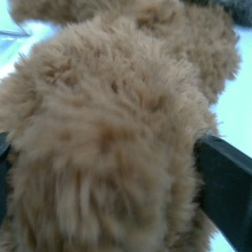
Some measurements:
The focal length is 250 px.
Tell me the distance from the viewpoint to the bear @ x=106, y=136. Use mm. Looks like 78 millimetres.
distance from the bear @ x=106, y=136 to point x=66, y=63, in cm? Around 3.5 centimetres, point to point.
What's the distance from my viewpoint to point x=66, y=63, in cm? The camera is 9.2 centimetres from point x=66, y=63.
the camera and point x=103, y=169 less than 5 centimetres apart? no
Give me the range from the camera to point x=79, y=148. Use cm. I'd say 7.4 centimetres.
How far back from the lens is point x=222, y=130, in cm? Approximately 24.2 centimetres.
